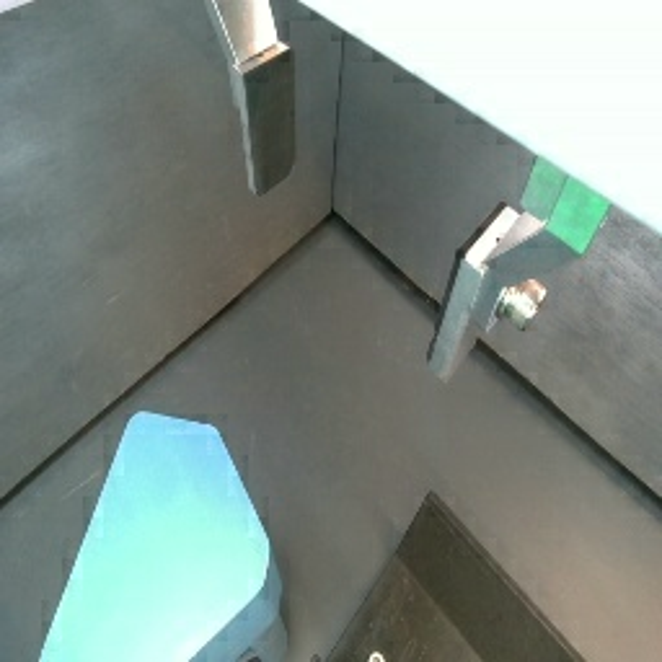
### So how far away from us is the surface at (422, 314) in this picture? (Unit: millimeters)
About 359 millimeters.

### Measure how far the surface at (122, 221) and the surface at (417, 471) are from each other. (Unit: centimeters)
About 26.3 centimeters.

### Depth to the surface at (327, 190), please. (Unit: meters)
About 0.406 meters.

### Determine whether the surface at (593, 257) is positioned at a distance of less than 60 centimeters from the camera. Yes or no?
Yes.

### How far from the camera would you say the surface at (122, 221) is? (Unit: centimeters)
About 30.9 centimeters.

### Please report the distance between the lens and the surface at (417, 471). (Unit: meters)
About 0.293 meters.

